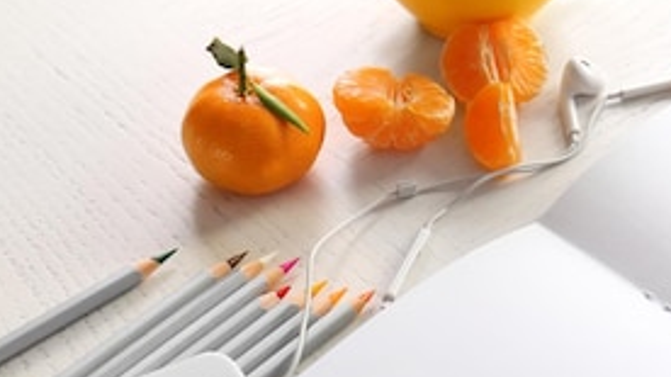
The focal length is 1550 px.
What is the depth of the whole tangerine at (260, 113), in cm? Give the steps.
Endpoints: (189, 102), (318, 156)
Actual size ~ 7.0 cm
Size in pixels = sqrt((318 - 189)**2 + (156 - 102)**2) = 140 px
Distance from the camera = focal length * actual size / size in pixels = 1550 * 7.0 / 140 = 77.5 cm
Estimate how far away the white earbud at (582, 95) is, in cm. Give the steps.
Endpoints: (586, 59), (569, 146)
Actual size ~ 4.8 cm
Size in pixels = sqrt((586 - 569)**2 + (146 - 59)**2) = 89 px
Distance from the camera = focal length * actual size / size in pixels = 1550 * 4.8 / 89 = 83.6 cm
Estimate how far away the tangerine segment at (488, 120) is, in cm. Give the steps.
Endpoints: (486, 82), (497, 171)
Actual size ~ 4.6 cm
Size in pixels = sqrt((497 - 486)**2 + (171 - 82)**2) = 90 px
Distance from the camera = focal length * actual size / size in pixels = 1550 * 4.6 / 90 = 79.2 cm
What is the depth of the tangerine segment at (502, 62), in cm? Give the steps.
Endpoints: (440, 62), (547, 62)
Actual size ~ 5.8 cm
Size in pixels = 547 - 440 = 107 px
Distance from the camera = focal length * actual size / size in pixels = 1550 * 5.8 / 107 = 84.0 cm
